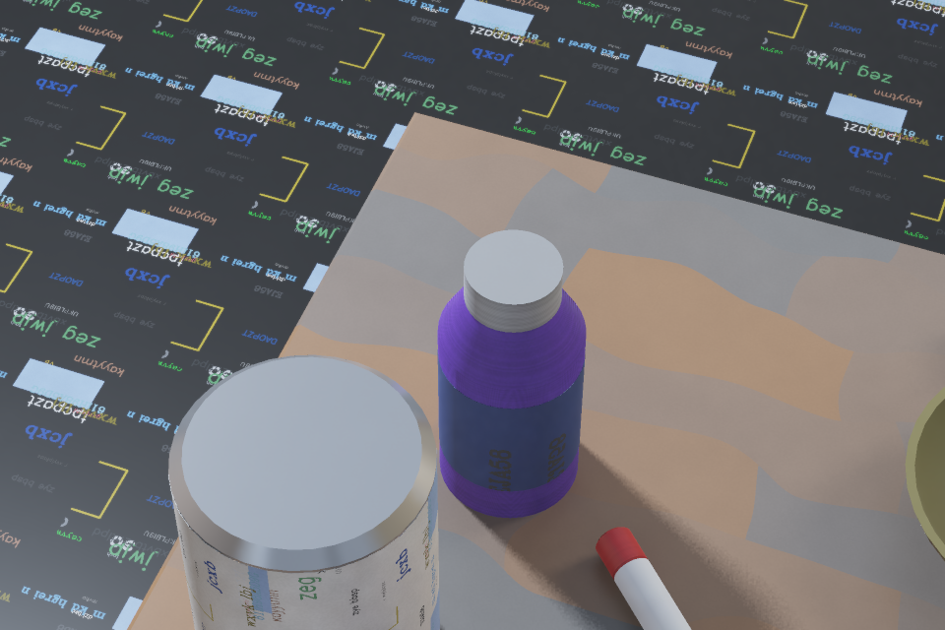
Between the spot at (488, 477) and the spot at (12, 577), which is nearer the lens? -> the spot at (488, 477)
how far the bottle @ (510, 378) from the spot at (591, 519)
Report lengths in centimetres. -> approx. 7.6 cm
From this vantage point, how far off is the bottle @ (510, 378) in centimetres? -> approx. 68.2 cm
Is the spot at (591, 519) more distant from the camera than 200 cm? -> no
